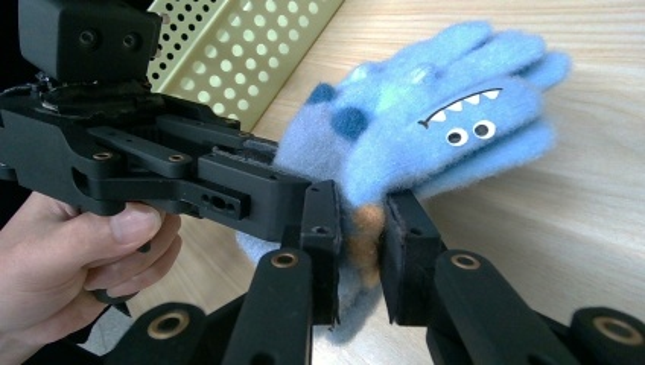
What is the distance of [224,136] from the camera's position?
0.147 meters

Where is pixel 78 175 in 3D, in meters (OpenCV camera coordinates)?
(-0.085, -0.002, 0.114)

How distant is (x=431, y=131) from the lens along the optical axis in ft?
0.283

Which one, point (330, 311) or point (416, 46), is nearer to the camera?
point (330, 311)

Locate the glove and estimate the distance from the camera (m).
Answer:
[448, 130], 0.084 m

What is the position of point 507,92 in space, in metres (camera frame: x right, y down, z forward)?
(0.046, -0.023, 0.082)

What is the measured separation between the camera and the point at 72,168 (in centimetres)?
11.2

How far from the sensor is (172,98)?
0.565ft

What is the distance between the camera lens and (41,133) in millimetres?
114

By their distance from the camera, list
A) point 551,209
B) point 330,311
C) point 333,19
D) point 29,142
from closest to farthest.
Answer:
point 330,311 → point 29,142 → point 551,209 → point 333,19

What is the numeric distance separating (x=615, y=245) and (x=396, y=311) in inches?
4.06

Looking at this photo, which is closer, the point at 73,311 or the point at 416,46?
the point at 416,46

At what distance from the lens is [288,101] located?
286 millimetres

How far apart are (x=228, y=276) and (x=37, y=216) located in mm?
114

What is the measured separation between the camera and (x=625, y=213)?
0.406 feet

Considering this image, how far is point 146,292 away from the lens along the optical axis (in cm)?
28.0

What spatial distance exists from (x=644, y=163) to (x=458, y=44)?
0.094 m

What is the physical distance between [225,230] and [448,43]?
206 millimetres
